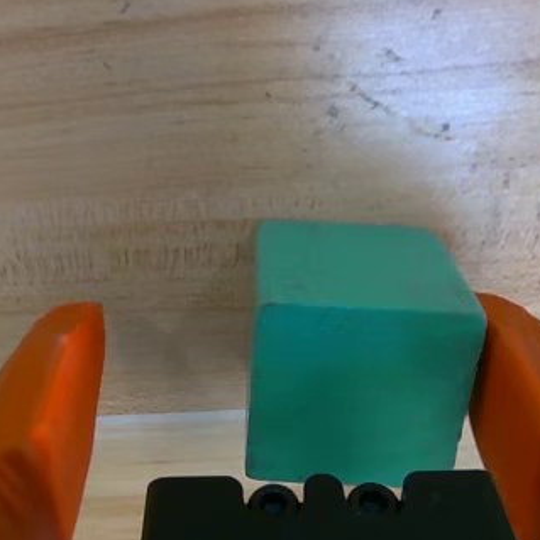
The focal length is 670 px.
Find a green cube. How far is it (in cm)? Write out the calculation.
Location: (371, 322)
Opposite edges: (255, 348), (478, 360)
Size in the image = √((478 − 255)² + (360 − 348)²) = 223 px
Physical size ≈ 3.9 cm
Depth = focal length × physical size / size in the image = 670 × 3.9 / 223 = 11.7 cm
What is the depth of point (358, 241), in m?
0.140
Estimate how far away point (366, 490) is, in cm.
8.2
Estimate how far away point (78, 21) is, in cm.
13.4
